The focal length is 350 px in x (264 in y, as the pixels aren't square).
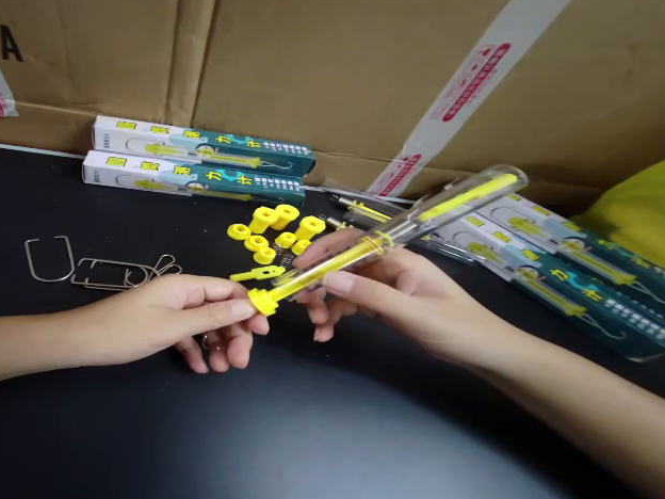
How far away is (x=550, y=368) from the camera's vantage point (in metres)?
0.235

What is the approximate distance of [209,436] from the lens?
258 mm

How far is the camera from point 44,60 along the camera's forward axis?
8.81 inches

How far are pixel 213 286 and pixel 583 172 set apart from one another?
1.593ft

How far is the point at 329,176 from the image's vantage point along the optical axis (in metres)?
0.432

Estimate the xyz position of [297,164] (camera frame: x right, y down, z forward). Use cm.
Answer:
(-3.7, -11.7, 37.0)

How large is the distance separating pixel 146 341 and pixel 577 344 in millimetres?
418

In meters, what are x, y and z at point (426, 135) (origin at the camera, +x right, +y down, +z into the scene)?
(0.089, -0.156, 0.412)

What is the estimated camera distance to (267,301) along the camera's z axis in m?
0.207

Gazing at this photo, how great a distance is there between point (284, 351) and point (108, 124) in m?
0.303

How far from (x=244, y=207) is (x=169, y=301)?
200 mm

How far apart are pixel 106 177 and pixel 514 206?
42.2cm

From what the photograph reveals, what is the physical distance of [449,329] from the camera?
0.214 metres

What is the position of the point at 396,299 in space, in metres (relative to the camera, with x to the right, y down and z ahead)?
(0.029, 0.034, 0.202)

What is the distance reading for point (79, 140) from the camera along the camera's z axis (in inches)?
11.71

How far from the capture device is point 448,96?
1.232 ft

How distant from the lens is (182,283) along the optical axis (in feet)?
0.618

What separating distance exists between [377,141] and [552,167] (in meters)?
0.212
